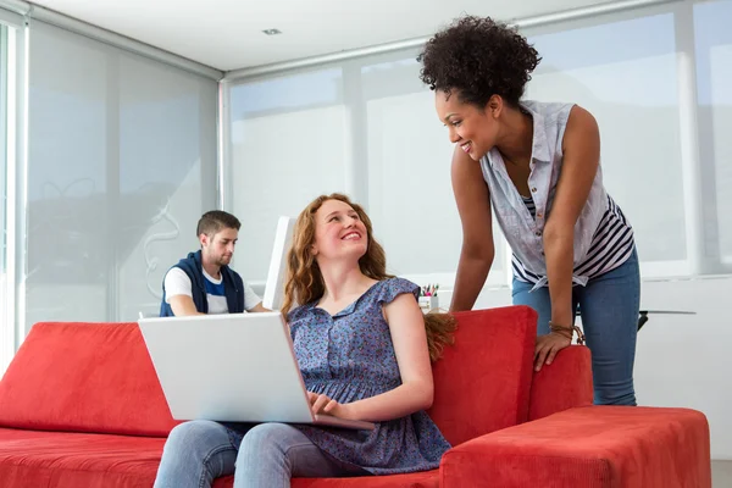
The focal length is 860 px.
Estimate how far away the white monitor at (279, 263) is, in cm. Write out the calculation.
Edge pixels: (287, 216), (271, 309)
Actual size ≈ 30.7 cm
Apparent size = √((287 - 271)² + (309 - 216)²) = 94 px
Distance from the camera = focal length × actual size / apparent size = 860 × 30.7 / 94 = 280.9 cm
